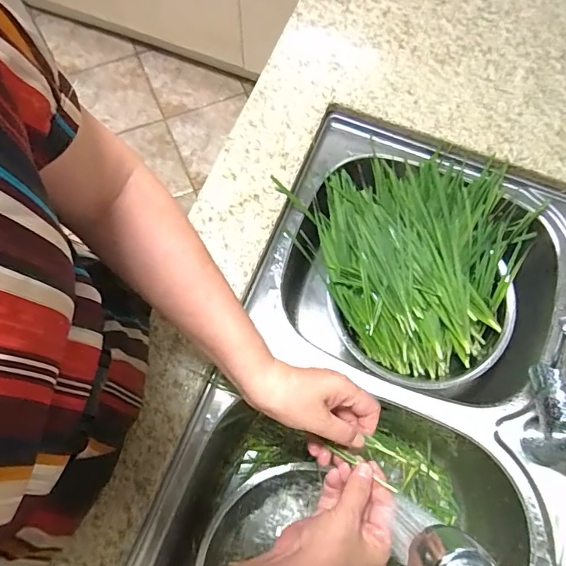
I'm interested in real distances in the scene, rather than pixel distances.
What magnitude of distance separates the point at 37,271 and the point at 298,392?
0.794 ft

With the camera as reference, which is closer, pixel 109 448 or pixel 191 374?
pixel 109 448

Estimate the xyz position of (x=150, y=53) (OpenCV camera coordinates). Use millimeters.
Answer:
(-482, -833, 1698)

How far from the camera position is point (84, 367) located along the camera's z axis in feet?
0.986

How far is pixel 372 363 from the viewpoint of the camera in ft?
1.958

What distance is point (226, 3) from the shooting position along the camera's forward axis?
133.0 cm

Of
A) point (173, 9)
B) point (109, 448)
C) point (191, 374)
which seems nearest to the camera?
point (109, 448)

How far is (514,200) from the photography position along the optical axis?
0.622 metres

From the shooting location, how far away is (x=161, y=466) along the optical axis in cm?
46.6

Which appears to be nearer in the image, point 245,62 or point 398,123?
point 398,123

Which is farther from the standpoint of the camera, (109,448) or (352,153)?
(352,153)

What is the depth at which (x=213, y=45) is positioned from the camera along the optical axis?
150.7 cm

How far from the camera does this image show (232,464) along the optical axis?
2.159ft

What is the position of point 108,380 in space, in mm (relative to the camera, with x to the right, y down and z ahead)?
(-140, 78, 366)

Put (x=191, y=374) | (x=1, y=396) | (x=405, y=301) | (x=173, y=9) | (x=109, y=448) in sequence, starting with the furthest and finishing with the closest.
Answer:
(x=173, y=9) → (x=405, y=301) → (x=191, y=374) → (x=109, y=448) → (x=1, y=396)

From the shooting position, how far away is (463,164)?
0.624 meters

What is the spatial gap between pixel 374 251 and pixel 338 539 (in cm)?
38.1

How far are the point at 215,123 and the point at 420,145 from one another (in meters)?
1.133

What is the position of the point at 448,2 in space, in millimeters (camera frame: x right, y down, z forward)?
(245, -415, 691)

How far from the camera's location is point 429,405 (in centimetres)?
53.3

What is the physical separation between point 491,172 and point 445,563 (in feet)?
1.653

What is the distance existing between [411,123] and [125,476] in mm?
555

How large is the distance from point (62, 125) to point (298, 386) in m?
0.259
